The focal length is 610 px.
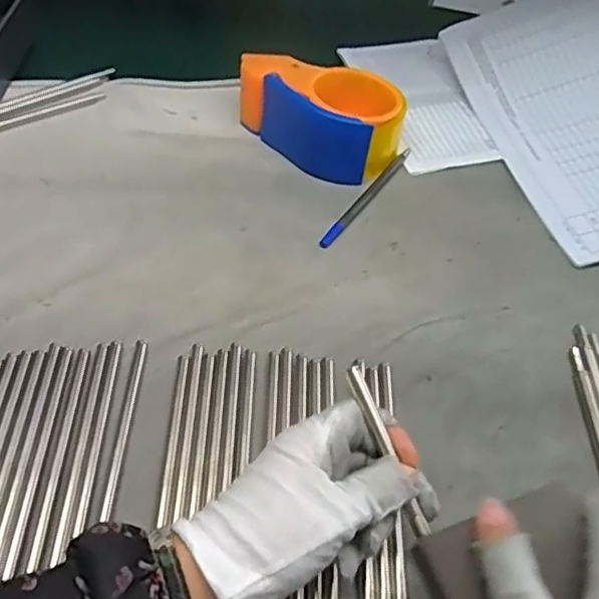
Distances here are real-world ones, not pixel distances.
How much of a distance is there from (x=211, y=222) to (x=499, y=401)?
24.5cm

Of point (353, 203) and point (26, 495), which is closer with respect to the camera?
point (26, 495)

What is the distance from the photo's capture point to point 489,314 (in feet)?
1.37

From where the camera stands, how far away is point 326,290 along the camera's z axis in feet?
1.41

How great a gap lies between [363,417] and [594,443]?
0.525 feet

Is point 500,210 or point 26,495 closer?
point 26,495

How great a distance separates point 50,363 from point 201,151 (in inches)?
9.22

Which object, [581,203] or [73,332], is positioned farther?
[581,203]

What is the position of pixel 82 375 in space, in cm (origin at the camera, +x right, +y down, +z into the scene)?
(-13.2, 4.7, 37.0)

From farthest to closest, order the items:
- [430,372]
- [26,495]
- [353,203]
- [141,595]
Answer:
[353,203] → [430,372] → [26,495] → [141,595]

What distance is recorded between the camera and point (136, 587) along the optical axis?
0.23 meters

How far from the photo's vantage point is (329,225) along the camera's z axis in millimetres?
467

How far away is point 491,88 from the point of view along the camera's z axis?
1.890 ft

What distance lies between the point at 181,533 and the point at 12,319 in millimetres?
217

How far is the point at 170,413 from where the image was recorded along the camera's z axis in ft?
1.17

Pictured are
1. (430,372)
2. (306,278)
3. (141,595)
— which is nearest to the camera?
(141,595)

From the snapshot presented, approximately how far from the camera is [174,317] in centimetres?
40.6

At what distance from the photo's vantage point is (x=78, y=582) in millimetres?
233

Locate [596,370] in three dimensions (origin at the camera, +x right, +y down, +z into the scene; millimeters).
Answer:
(190, 46, 389)

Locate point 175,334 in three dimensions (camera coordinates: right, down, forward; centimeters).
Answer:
(-8.1, 2.3, 39.6)

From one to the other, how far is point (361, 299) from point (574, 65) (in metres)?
0.34

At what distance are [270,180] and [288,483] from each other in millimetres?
305

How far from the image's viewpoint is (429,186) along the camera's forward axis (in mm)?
508
